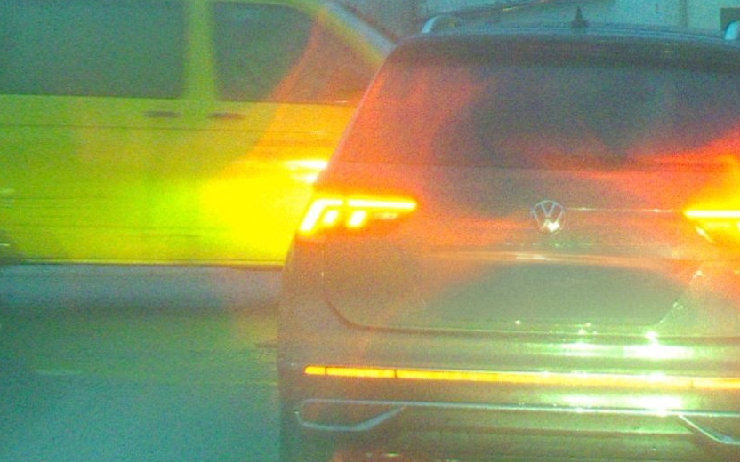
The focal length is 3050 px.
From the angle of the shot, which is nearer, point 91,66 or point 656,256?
point 656,256

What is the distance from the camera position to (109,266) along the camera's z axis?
1778 centimetres

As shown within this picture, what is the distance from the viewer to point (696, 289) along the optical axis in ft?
29.0

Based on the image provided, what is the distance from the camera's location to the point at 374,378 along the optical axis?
8973 mm

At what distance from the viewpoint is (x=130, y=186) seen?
58.2 feet

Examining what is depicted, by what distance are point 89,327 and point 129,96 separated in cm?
134

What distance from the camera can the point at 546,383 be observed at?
28.9 ft

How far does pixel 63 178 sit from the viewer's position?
1777 centimetres

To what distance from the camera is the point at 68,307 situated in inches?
703

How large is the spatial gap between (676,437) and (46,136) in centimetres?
944

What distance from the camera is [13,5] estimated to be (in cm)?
1785

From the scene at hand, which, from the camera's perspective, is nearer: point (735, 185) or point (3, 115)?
point (735, 185)

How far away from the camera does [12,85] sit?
17752 mm

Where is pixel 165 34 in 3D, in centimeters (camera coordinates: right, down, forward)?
(-118, -114, 1777)

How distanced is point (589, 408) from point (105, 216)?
9231 millimetres

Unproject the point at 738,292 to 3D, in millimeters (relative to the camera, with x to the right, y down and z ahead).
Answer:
(1071, 179, 8829)

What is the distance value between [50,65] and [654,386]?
9.42m

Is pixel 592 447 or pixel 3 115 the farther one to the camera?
pixel 3 115

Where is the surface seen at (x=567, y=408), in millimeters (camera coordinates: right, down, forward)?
(572, 510, 8820)

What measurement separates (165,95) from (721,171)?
913cm

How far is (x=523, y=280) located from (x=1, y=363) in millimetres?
4146
